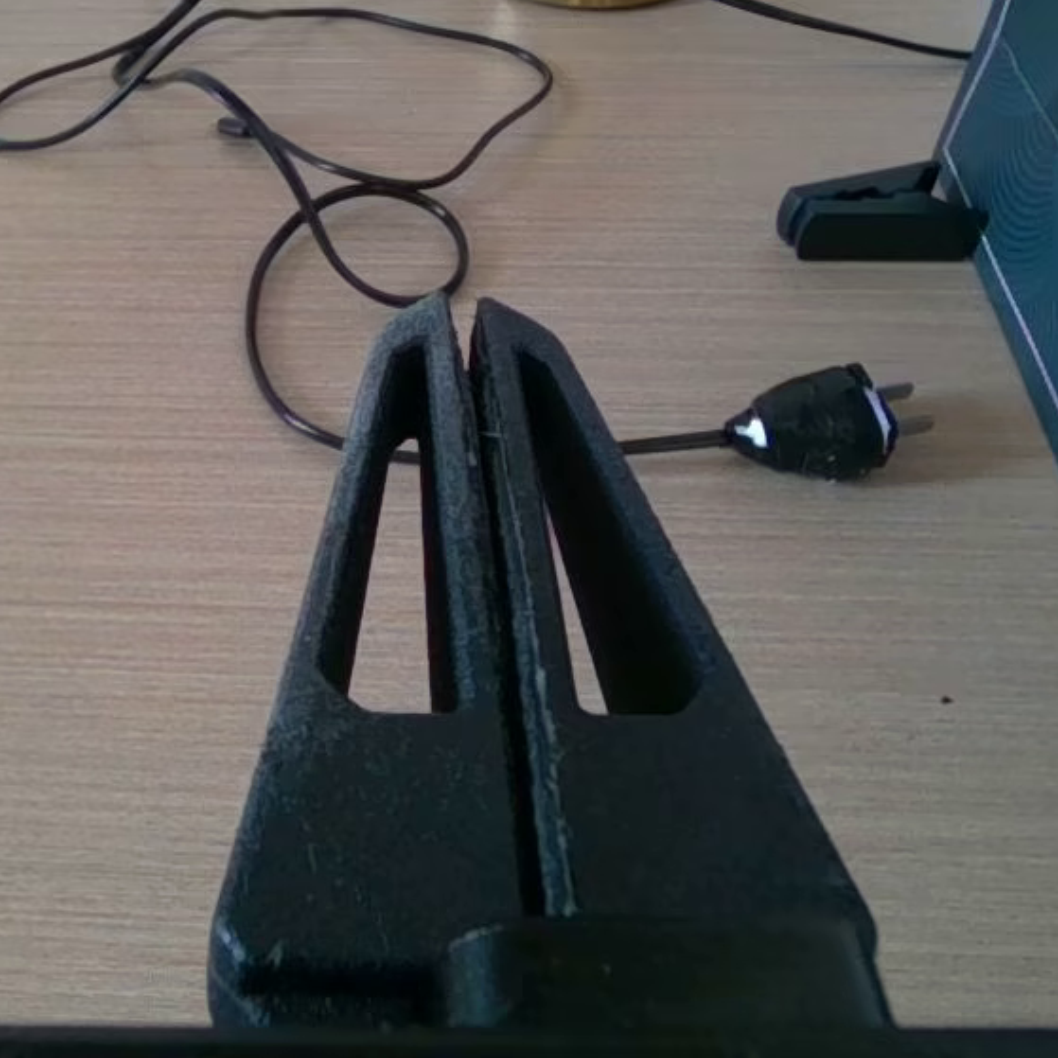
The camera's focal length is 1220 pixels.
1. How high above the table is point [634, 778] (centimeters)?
Its height is 19.1 cm.
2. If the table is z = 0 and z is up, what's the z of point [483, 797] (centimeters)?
It's 19.2 cm up.
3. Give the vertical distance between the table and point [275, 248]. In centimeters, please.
It's 0.0 cm up.
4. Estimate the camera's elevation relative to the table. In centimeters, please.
It's 26.4 cm up.
